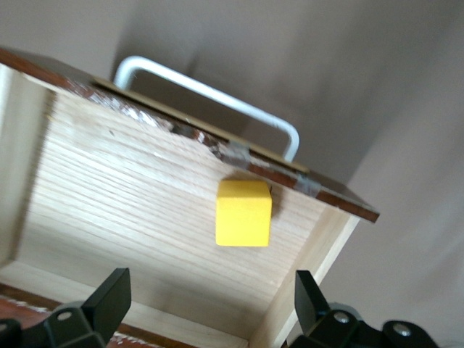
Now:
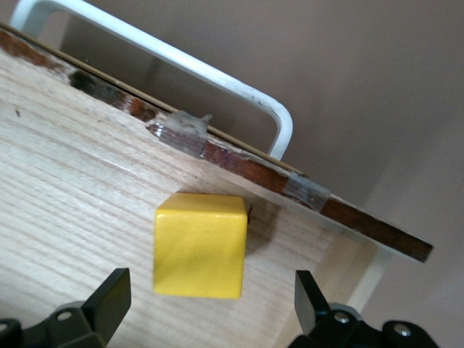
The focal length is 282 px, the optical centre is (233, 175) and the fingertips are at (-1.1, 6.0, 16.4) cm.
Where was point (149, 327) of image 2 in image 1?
[206, 265]
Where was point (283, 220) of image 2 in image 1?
[293, 195]
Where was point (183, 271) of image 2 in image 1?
[233, 232]
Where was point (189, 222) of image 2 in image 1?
[237, 204]
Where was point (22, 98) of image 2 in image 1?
[113, 123]
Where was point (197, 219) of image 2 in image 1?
[242, 202]
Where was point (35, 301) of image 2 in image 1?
[133, 252]
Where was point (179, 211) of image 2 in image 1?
[231, 197]
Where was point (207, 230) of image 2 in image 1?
[248, 208]
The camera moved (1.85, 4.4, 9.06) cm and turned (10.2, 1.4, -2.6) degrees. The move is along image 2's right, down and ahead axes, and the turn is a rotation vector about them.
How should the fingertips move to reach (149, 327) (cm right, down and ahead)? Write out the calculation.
Same point in image 1: (206, 265)
Lens distortion: small
Without the rotation = (206, 265) rotated by (-10.2, -1.4, 2.6) degrees = (191, 323)
Shift in x = 191 - 149 = 42 px
Pixels from centre = 191 - 233 = -42 px
Depth = (focal length * move right - pixels from centre * move ahead) / shift = (282 * 1.85 - (-42) * 9.06) / 42 = (521.7 - (-380.52)) / 42 = 902.22 / 42 = 21.5 cm
Right of the camera ≈ -6.5 cm
Down from the camera ≈ 11.8 cm
From the fingertips = (right, down, depth) - fingertips = (-6.5, 11.8, 21.5) - (-1.1, 6.0, 16.4) = (-5.4, 5.8, 5.1) cm
Is that point where the fingertips would close? no
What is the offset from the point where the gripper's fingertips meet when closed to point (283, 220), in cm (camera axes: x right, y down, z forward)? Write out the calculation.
Same point in image 1: (293, 195)
Lens distortion: small
Without the rotation = (293, 195) rotated by (-10.2, -1.4, 2.6) degrees = (285, 249)
Shift in y = 249 - 220 = 29 px
Pixels from centre = 249 - 175 = 74 px
Depth = (focal length * move down - pixels from centre * move ahead) / shift = (282 * 4.4 - 74 * 9.06) / 29 = (1240.8 - 670.44) / 29 = 570.36 / 29 = 19.7 cm
Right of the camera = (x - centre x) * depth / focal length = (283 - 233) * 19.7 / 282 = 3.5 cm
Down from the camera = (y - centre y) * depth / focal length = (220 - 175) * 19.7 / 282 = 3.1 cm
From the fingertips = (right, down, depth) - fingertips = (3.5, 3.1, 19.7) - (-1.1, 6.0, 16.4) = (4.6, -2.9, 3.3) cm
Is that point where the fingertips would close? no
